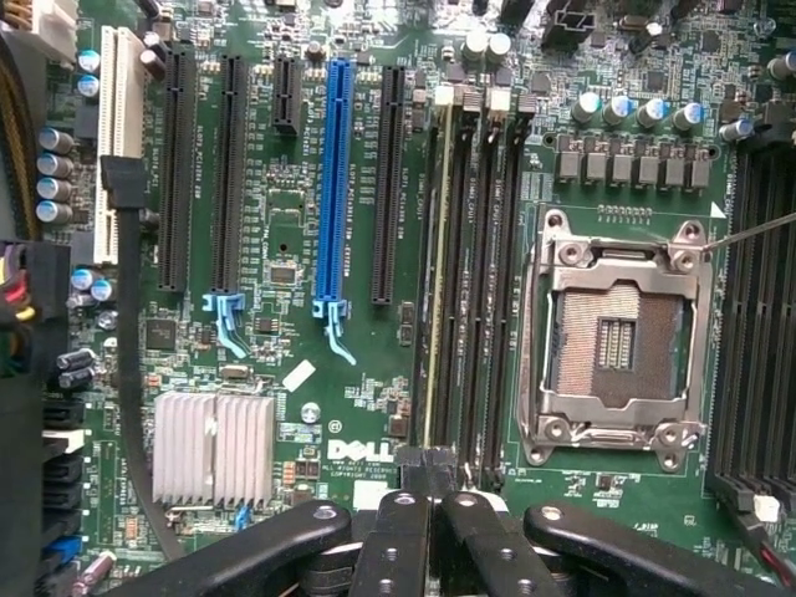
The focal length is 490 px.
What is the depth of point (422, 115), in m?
0.192
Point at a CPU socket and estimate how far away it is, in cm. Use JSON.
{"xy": [617, 310], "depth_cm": 19.5}
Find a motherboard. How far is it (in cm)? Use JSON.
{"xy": [432, 220], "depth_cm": 19.2}
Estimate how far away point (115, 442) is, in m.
0.198
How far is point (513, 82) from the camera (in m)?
0.193
